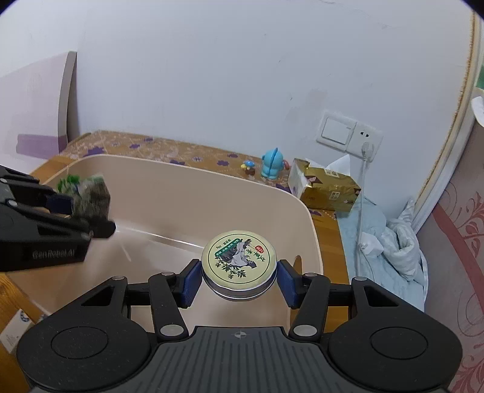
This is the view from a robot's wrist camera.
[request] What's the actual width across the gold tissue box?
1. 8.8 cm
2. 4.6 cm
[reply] 1.
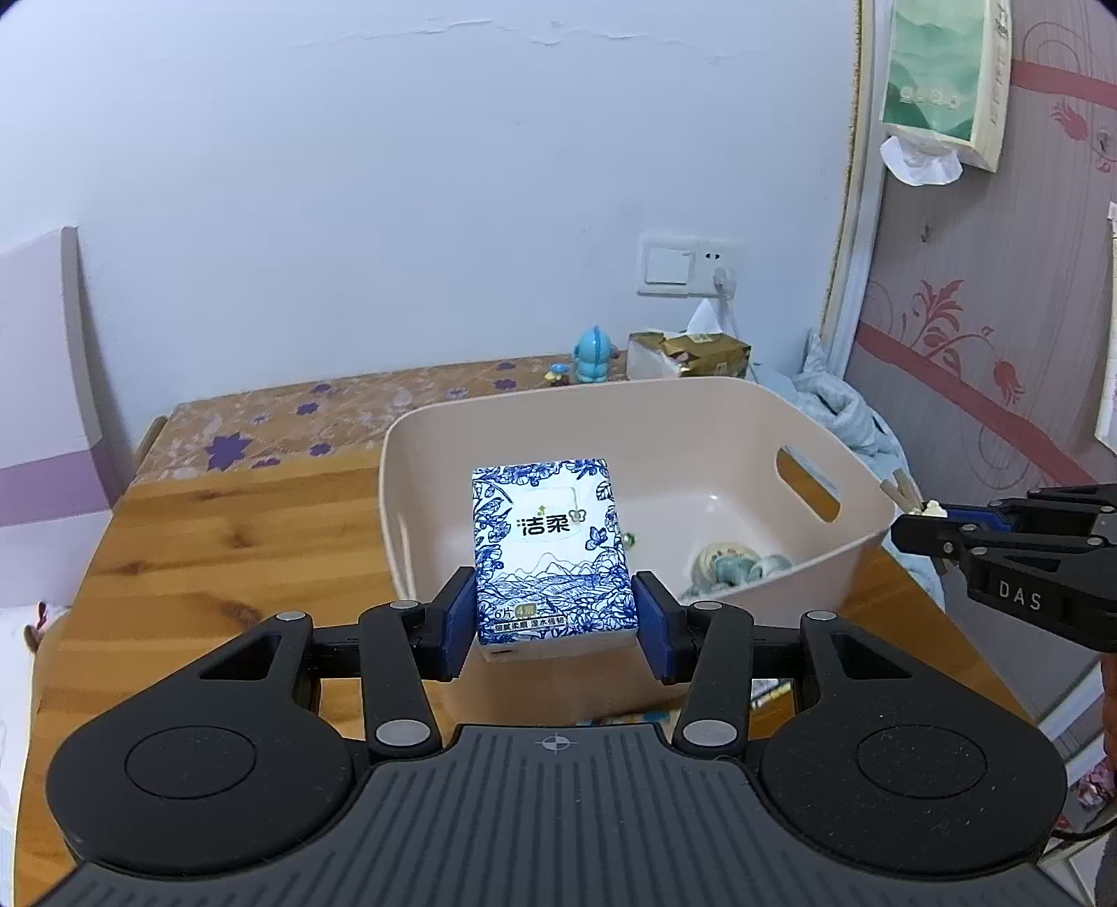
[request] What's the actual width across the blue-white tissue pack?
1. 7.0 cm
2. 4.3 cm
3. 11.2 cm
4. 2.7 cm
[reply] 2.
